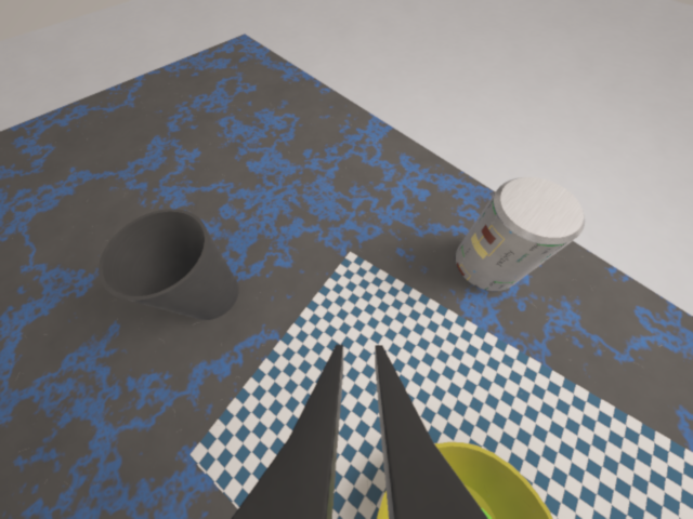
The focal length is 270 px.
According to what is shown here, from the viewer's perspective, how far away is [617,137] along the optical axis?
1.64 m

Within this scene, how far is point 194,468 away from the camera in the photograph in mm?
237

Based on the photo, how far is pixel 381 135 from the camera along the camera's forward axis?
17.42 inches

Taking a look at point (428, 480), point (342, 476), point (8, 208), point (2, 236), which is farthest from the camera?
point (8, 208)

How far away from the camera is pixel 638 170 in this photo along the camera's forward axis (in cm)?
150.5

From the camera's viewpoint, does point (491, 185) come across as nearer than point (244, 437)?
No

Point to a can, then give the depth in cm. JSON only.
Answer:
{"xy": [519, 233], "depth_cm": 21.9}

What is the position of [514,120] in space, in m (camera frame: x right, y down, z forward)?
(1.100, -0.909, 1.739)

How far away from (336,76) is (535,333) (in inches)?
91.44

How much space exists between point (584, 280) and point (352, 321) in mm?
276

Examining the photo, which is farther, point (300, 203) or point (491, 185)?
point (491, 185)

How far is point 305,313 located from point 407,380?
0.13 metres

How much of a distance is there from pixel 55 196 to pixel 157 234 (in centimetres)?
29.5

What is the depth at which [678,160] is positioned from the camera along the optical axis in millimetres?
1532

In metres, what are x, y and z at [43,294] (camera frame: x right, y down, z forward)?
(-0.365, 0.042, 0.321)

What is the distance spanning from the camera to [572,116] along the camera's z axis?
1.74 m

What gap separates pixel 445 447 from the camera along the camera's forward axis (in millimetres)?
211

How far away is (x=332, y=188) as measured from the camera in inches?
15.34
